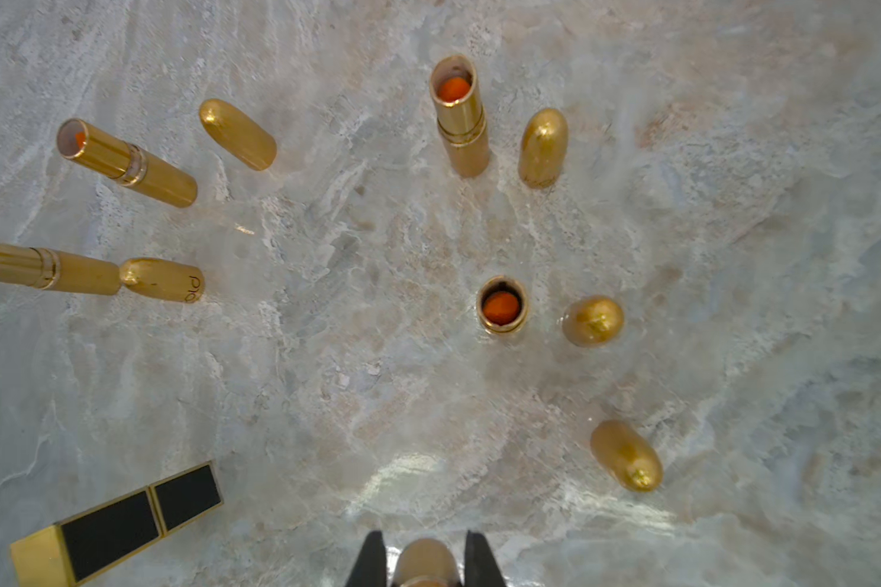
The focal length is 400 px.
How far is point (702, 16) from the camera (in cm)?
17.5
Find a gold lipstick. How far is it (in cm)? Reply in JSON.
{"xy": [91, 147], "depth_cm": 16.7}
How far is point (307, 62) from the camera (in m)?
0.211
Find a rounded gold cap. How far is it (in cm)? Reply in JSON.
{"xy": [545, 135], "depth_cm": 15.0}
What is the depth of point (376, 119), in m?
0.202
